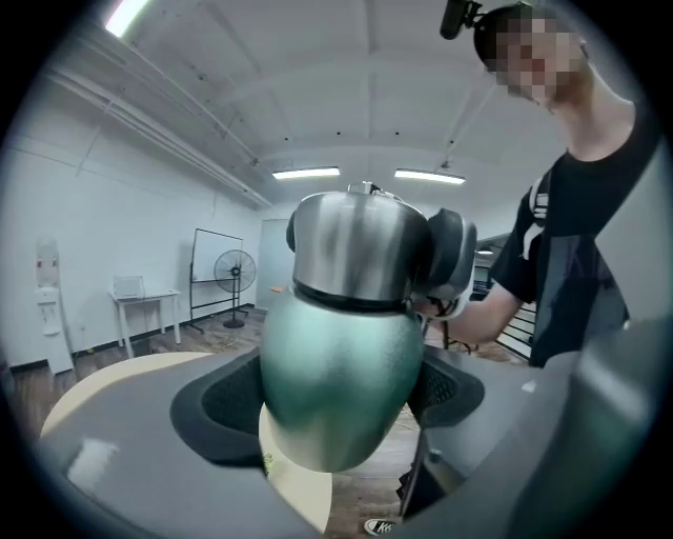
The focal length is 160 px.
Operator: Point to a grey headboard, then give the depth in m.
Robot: This photo doesn't show any grey headboard.
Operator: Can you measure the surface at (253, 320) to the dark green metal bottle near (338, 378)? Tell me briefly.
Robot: Around 3.52 m.
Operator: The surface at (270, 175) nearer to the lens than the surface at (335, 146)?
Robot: No
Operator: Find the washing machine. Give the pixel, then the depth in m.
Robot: I can't see the washing machine here.
